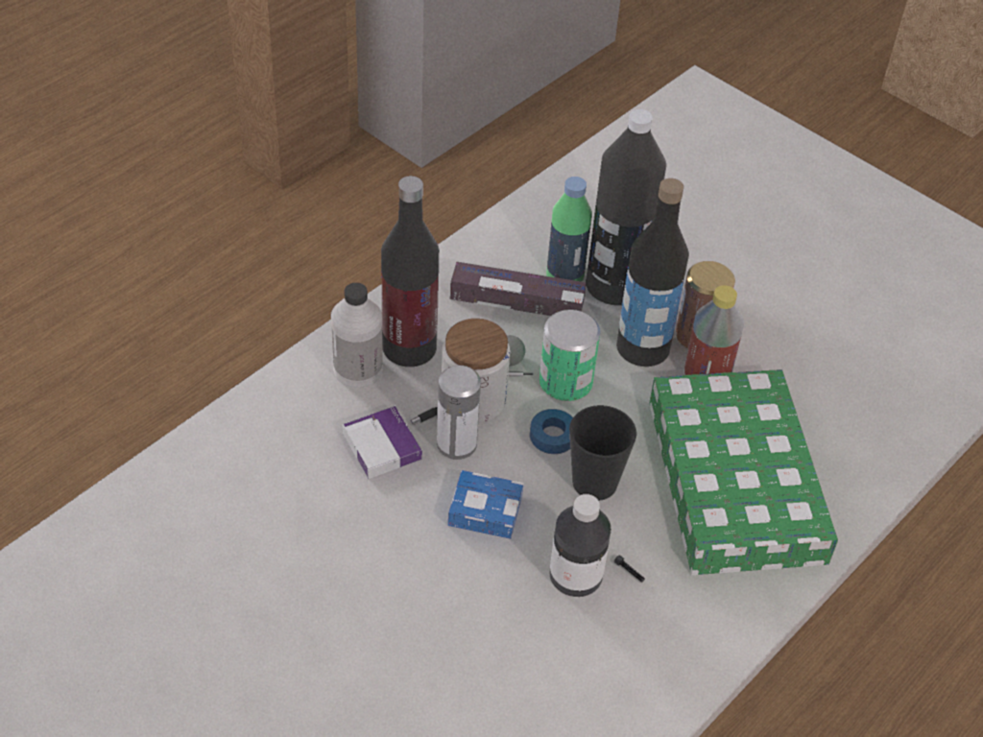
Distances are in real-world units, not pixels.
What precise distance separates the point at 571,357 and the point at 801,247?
49.6cm

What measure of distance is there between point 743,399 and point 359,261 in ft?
4.972

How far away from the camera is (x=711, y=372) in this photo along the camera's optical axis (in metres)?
2.045

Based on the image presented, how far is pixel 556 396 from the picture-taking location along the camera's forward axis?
6.751 feet

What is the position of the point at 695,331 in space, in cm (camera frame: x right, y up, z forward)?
(27.1, 4.9, 201.8)

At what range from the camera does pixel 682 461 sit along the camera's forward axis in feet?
6.352

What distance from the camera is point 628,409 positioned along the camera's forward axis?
2.061m

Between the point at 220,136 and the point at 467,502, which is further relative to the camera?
the point at 220,136

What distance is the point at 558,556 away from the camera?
181.9cm

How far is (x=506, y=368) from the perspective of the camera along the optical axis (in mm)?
1983

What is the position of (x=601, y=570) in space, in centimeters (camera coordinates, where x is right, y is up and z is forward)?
(13.3, -24.4, 183.8)

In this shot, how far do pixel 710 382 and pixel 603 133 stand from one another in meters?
0.585

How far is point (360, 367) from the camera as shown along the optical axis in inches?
80.04

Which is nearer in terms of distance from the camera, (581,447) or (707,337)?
(581,447)

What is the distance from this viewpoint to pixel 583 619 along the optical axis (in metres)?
1.838

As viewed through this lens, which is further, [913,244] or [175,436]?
[913,244]

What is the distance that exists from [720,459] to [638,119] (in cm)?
45.3
